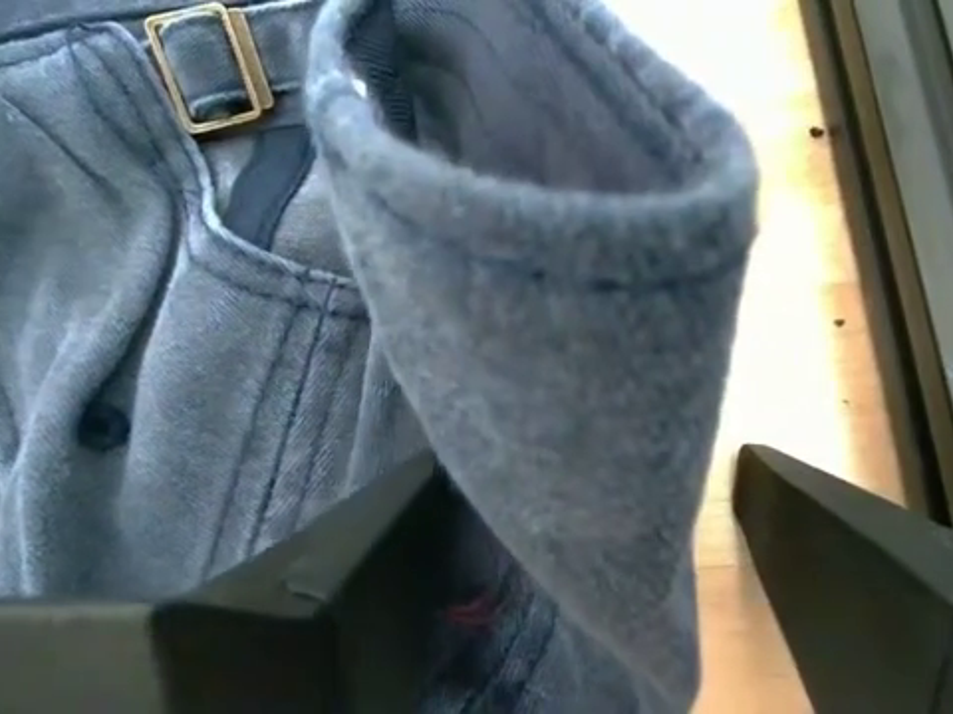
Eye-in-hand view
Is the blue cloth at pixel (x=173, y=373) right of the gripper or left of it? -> Relative to the gripper, the blue cloth is on the left.
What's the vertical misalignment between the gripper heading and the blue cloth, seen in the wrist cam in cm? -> On the wrist cam picture, the blue cloth is away from where the fingers aim, vertically, by 1.1 centimeters up.
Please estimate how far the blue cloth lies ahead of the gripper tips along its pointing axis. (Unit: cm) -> Ignoring sideways offset, the blue cloth is ahead of the fingertips along the approach axis by 1.5 centimeters.
